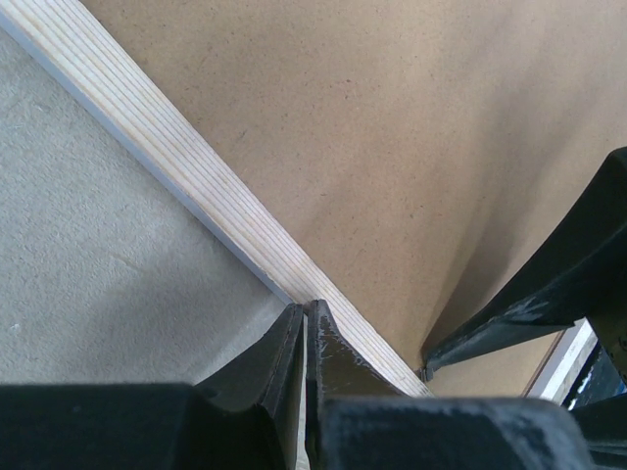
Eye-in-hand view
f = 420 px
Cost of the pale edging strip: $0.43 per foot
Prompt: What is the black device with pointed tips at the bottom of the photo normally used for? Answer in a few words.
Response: gripping and picking things up

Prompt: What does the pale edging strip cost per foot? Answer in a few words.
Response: $0.43 per foot

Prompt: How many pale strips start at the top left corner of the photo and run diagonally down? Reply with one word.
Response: One

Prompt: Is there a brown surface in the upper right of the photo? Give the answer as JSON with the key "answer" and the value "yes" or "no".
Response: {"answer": "yes"}

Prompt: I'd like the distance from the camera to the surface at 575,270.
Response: ~14.5 centimetres

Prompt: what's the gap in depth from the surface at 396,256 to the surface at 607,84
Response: ~7.4 centimetres

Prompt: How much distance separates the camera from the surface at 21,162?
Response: ~11.5 centimetres

